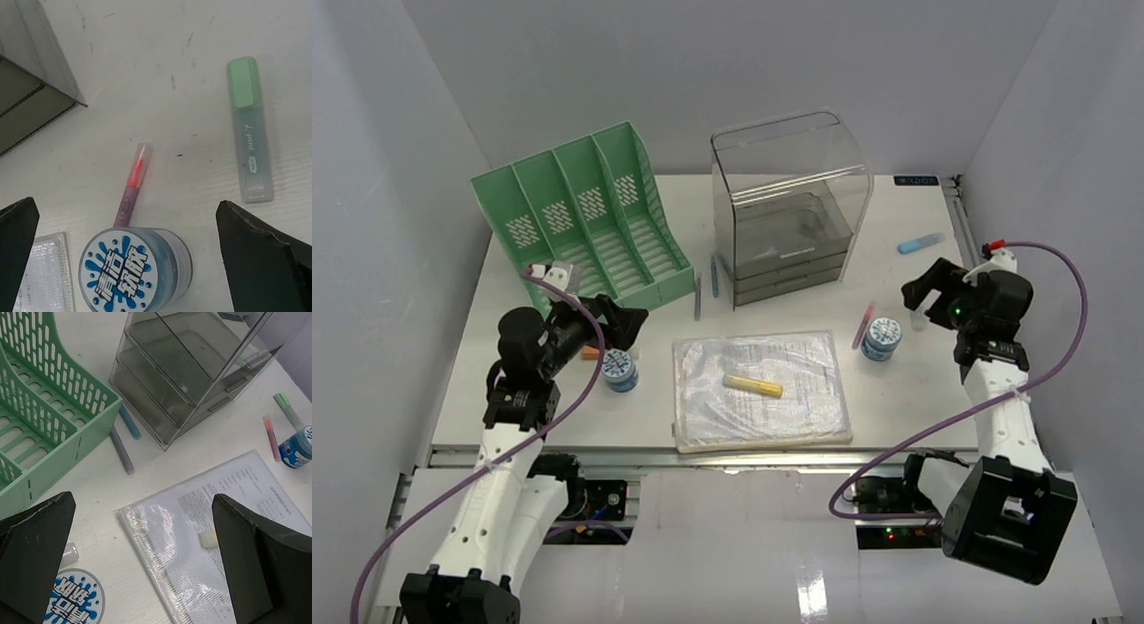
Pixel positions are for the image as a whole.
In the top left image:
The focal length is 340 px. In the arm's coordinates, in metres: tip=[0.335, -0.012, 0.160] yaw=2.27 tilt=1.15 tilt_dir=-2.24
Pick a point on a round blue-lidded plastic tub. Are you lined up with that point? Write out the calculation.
Round blue-lidded plastic tub: pixel (136, 274)
Going straight down, the gripper lands at: (205, 227)
Offset right in the picture ≈ -0.030 m
Offset up in the picture ≈ -0.034 m
Picture right, in the arm's axes = (cos(yaw), sin(yaw)) = (cos(2.27), sin(2.27)) = (-0.644, 0.765)
Picture up, in the arm's axes = (-sin(yaw), cos(yaw)) = (-0.765, -0.644)
Move = offset right * picture right + offset up * picture up = -0.030 * (-0.644, 0.765) + (-0.034) * (-0.765, -0.644) = (0.045, -0.001) m
Goal = tip + move = (0.335, -0.012) + (0.045, -0.001) = (0.380, -0.013) m
Length of the move = sqrt(0.045^2 + (-0.001)^2) = 0.045 m
Lined up (within 0.02 m)? 0.045 >= 0.02, so no
